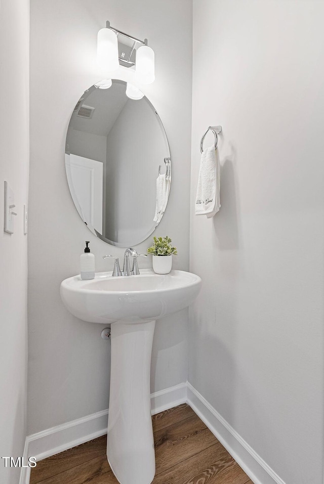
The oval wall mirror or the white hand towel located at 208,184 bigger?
oval wall mirror
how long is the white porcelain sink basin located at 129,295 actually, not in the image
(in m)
0.50
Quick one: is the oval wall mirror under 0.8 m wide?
yes
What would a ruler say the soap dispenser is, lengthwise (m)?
0.17
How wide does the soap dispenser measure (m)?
0.06
